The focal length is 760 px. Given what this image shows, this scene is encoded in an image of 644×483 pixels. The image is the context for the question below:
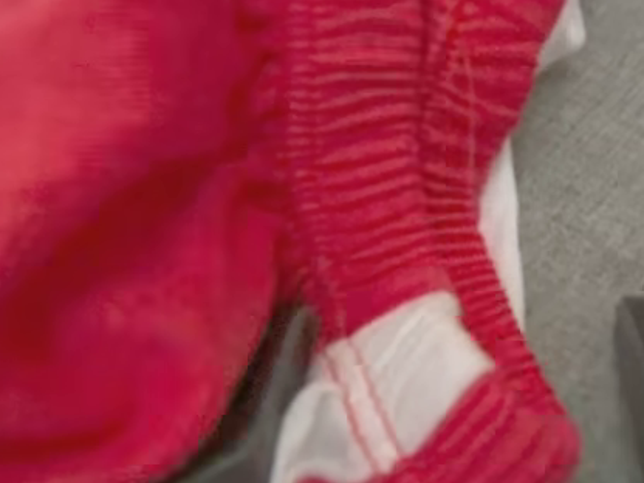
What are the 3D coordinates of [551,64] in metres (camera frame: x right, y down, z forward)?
(0.039, -0.030, 0.127)

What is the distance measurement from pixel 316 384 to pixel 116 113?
3.9 cm

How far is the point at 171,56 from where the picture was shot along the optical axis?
87 mm

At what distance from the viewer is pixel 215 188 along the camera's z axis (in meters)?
0.095

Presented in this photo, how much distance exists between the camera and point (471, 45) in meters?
0.113

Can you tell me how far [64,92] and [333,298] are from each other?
0.041 meters

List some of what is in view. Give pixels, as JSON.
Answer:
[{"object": "red shorts", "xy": [76, 135]}]

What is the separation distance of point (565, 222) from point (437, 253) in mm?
23

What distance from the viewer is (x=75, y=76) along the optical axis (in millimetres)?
82

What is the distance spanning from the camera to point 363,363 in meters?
0.097

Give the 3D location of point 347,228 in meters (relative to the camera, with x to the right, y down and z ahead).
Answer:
(0.004, -0.002, 0.103)

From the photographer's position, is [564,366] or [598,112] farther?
[598,112]

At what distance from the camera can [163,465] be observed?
0.254ft

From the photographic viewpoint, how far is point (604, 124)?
0.393ft

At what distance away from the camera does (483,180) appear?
4.48 inches

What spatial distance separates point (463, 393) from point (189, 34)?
0.173 ft

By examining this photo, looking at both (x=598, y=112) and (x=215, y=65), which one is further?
(x=598, y=112)
